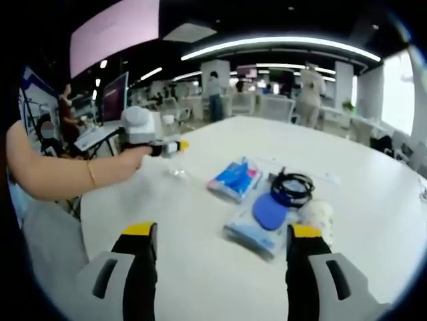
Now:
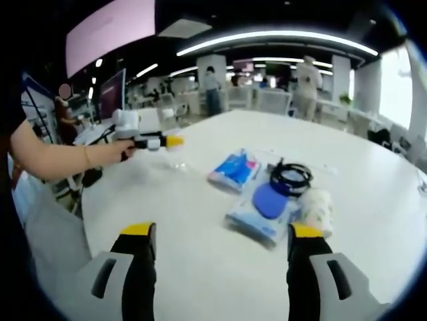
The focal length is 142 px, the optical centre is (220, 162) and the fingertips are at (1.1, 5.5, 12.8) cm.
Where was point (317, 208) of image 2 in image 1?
[317, 221]
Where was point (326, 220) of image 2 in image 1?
[326, 233]
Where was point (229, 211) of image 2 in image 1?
[228, 222]
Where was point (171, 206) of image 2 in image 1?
[170, 214]
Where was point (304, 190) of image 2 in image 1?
[305, 202]
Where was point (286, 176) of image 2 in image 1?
[287, 187]
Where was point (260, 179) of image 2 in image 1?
[261, 189]
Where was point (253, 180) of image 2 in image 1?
[253, 190]
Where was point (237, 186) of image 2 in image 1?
[237, 195]
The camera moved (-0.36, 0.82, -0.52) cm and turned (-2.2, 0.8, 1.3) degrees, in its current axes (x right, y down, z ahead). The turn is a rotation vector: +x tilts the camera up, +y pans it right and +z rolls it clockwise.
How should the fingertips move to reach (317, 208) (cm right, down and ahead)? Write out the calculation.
Match in image 1: (317, 221)
Lens distortion: too large to triangulate
Estimated depth ≈ 18.2 cm
Right of the camera ≈ 15.8 cm
Down from the camera ≈ 7.5 cm
From the fingertips = (right, down, depth) − fingertips = (15.8, 7.5, 18.2) − (1.1, 5.5, 12.8) = (14.7, 2.0, 5.4) cm
Between the fingers? no
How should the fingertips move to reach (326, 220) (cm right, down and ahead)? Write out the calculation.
Match in image 1: (326, 233)
Lens distortion: too large to triangulate
Estimated depth ≈ 16.3 cm
Right of the camera ≈ 16.8 cm
Down from the camera ≈ 9.1 cm
From the fingertips = (right, down, depth) − fingertips = (16.8, 9.1, 16.3) − (1.1, 5.5, 12.8) = (15.7, 3.6, 3.5) cm
Between the fingers? no
